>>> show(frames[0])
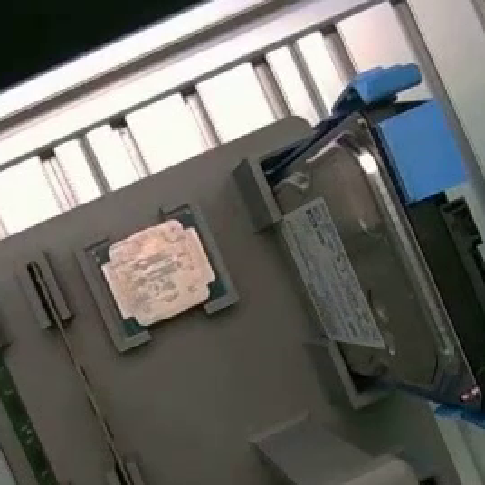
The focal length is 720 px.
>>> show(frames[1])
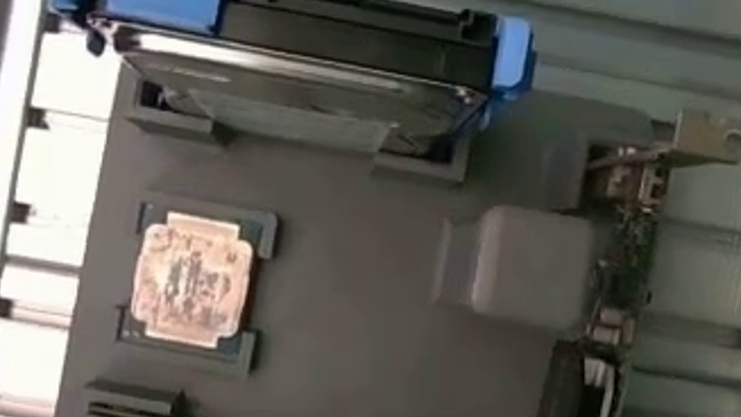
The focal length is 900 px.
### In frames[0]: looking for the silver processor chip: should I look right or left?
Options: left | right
left

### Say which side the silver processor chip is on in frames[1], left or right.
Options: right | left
left

